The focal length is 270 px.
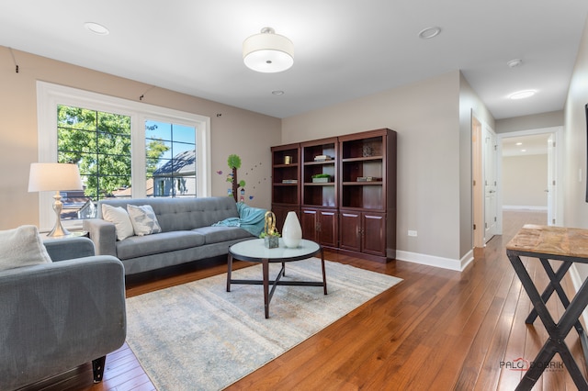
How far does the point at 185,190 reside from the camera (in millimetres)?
4438

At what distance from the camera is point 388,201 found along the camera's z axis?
382 cm

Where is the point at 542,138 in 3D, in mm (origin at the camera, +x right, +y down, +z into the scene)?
(7192, -1662, 7758)

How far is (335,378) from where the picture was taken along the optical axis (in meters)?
1.49

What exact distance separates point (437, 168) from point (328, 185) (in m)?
1.84

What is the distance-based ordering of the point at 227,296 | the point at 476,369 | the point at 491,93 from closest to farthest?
1. the point at 476,369
2. the point at 227,296
3. the point at 491,93

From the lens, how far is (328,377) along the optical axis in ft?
4.90

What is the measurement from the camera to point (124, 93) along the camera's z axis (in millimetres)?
3637

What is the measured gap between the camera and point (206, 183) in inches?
179

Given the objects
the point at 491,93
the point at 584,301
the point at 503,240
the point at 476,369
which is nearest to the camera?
the point at 584,301

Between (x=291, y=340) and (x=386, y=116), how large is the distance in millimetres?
3512

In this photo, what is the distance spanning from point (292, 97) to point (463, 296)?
11.9 ft

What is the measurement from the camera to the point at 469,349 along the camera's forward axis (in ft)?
5.74

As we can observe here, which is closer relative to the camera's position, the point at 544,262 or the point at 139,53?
the point at 544,262

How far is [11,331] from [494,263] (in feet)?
15.5

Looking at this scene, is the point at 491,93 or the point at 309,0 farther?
the point at 491,93

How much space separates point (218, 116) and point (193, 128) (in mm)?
491

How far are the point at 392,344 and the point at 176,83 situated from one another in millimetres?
4069

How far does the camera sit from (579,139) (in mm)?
2793

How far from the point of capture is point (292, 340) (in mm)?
1838

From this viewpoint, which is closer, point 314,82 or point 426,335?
point 426,335

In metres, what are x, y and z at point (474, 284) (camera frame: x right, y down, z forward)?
(1.97, 0.97, 2.93)

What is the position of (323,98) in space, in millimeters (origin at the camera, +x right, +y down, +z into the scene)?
(507, -1645, 4551)
